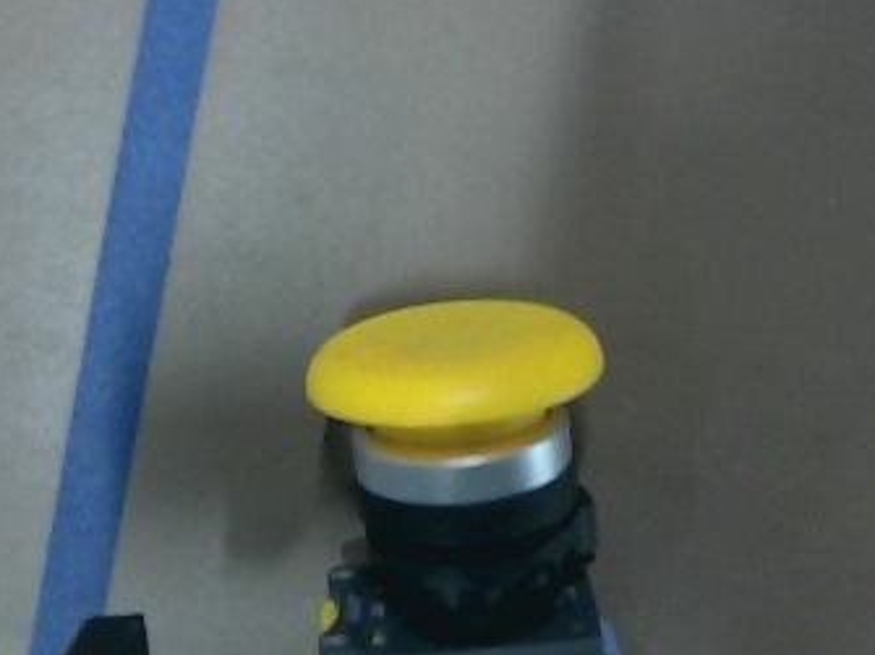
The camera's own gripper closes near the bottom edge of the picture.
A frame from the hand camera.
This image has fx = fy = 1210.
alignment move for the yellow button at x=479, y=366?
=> 0 cm to the left and 4 cm up.
